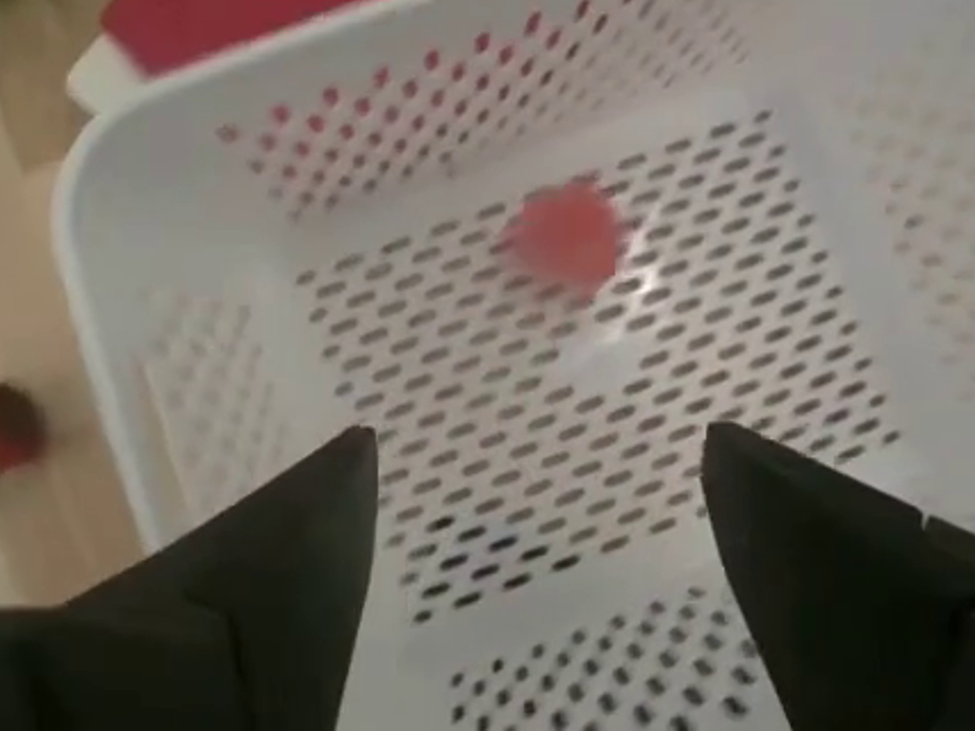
Q1. How far ahead of the fingertips is the point located at 3,429, measured along the gripper's pointing direction (mm)? Format: JSON
A1. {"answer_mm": 77}

Q2. how far is the point located at 3,429 off the gripper centerline, left or right (mm)? Format: JSON Use signs: + is right.
A2. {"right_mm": -135}

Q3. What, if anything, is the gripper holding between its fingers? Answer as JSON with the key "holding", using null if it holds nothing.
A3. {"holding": null}

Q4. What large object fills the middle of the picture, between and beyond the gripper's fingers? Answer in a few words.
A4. A white perforated plastic basket

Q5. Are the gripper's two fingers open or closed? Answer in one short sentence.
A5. The gripper's fingers are open, with a wide gap between them.

